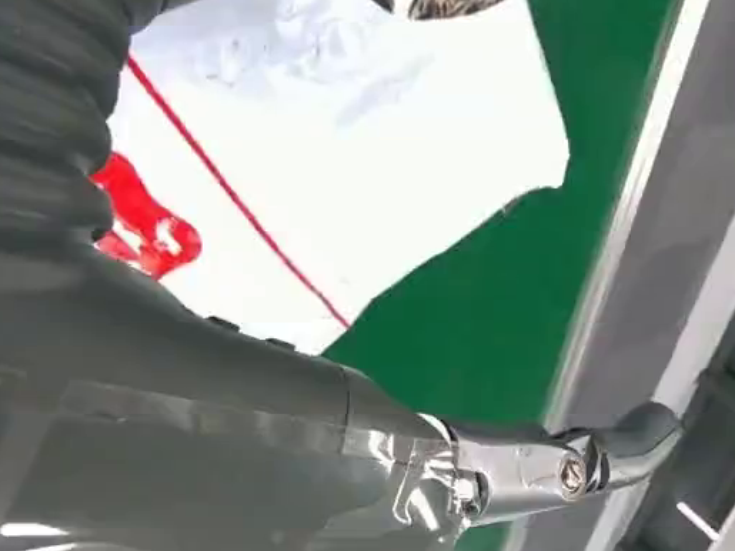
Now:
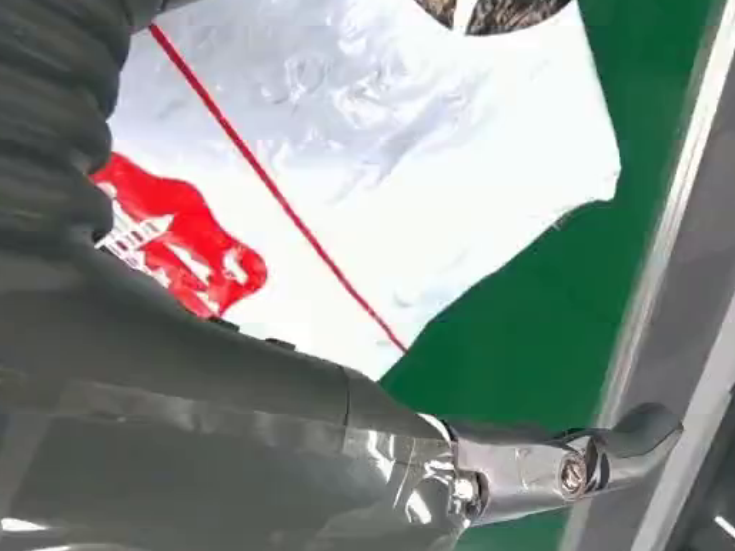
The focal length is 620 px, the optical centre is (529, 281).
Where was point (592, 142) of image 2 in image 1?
[539, 130]
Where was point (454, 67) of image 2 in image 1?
[396, 50]
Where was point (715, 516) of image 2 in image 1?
[677, 502]
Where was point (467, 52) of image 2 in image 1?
[409, 35]
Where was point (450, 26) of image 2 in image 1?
[391, 10]
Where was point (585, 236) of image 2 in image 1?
[534, 221]
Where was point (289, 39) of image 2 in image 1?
[223, 16]
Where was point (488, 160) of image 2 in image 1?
[432, 143]
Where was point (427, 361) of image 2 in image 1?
[371, 337]
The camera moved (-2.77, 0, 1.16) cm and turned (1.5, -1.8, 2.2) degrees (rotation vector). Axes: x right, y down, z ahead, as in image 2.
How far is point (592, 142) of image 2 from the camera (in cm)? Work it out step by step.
In image 1: (539, 130)
Lens distortion: small
Without the rotation = (539, 130) rotated by (-1.5, 1.8, -2.2) degrees = (553, 146)
Disparity in x = 553 - 592 = -39 px
Pixels from centre = 553 - 529 = 24 px
Depth = (focal length * move right - pixels from centre * move ahead) / disparity = (620 * (-2.77) - 24 * 1.16) / (-39) = (-1717.4 - 27.84) / (-39) = -1745.24 / (-39) = 44.7 cm
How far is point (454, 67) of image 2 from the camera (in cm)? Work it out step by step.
In image 1: (396, 50)
Lens distortion: small
Without the rotation = (396, 50) rotated by (-1.5, 1.8, -2.2) degrees = (409, 75)
Disparity in x = 409 - 454 = -45 px
Pixels from centre = 409 - 529 = -120 px
Depth = (focal length * move right - pixels from centre * move ahead) / disparity = (620 * (-2.77) - (-120) * 1.16) / (-45) = (-1717.4 - (-139.2)) / (-45) = -1578.2 / (-45) = 35.1 cm
